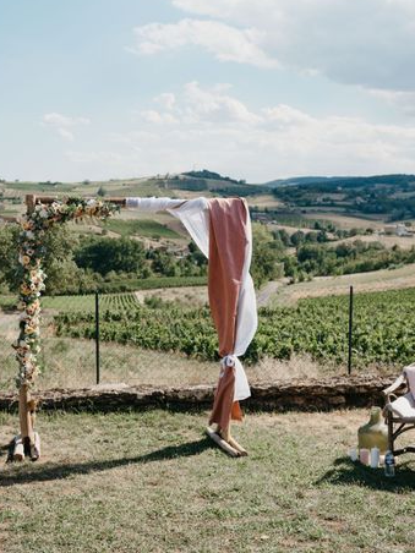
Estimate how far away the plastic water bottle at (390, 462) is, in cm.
611.3
